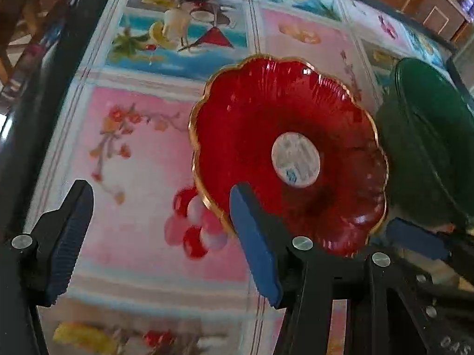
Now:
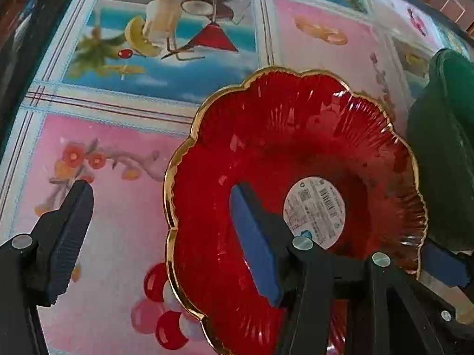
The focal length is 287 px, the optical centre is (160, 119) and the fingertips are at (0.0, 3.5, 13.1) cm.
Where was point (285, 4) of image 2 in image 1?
[271, 14]
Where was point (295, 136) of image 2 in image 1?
[277, 101]
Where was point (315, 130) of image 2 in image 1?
[292, 99]
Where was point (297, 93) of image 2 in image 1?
[278, 73]
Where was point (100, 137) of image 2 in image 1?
[136, 102]
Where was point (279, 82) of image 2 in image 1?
[264, 65]
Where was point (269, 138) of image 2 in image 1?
[259, 101]
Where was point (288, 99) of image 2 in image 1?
[270, 75]
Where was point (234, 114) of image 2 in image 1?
[232, 85]
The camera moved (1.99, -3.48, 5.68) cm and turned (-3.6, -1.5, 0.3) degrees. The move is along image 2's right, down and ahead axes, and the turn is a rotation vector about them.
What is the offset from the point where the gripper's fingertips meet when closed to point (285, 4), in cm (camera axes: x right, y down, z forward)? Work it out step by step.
Match in image 1: (271, 14)
Lens distortion: noticeable, but triangulation still works here
Without the rotation = (271, 14) rotated by (3.6, 1.5, -0.3) degrees = (282, -9)
Disparity in y = -9 - 4 = -13 px
Pixels from centre = -9 - 119 = -128 px
Depth = (focal length * move down - pixels from centre * move ahead) / disparity = (287 * (-3.48) - (-128) * 5.68) / (-13) = (-998.76 - (-727.04)) / (-13) = -271.72 / (-13) = 20.9 cm
Right of the camera ~ 10.4 cm
Down from the camera ~ -9.5 cm
Offset = (right, down, depth) - fingertips = (10.4, -9.5, 20.9) - (0.0, 3.5, 13.1) = (10.4, -13.0, 7.8) cm
Between the fingers? no
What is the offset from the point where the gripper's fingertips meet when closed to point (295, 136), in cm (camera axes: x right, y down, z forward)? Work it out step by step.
Match in image 1: (277, 101)
Lens distortion: noticeable, but triangulation still works here
Without the rotation = (277, 101) rotated by (3.6, 1.5, -0.3) degrees = (286, 82)
Disparity in y = 82 - 136 = -54 px
Pixels from centre = 82 - 119 = -37 px
Depth = (focal length * move down - pixels from centre * move ahead) / disparity = (287 * (-3.48) - (-37) * 5.68) / (-54) = (-998.76 - (-210.16)) / (-54) = -788.6 / (-54) = 14.6 cm
Right of the camera ~ 7.4 cm
Down from the camera ~ 0.9 cm
Offset = (right, down, depth) - fingertips = (7.4, 0.9, 14.6) - (0.0, 3.5, 13.1) = (7.4, -2.6, 1.5) cm
Between the fingers? no
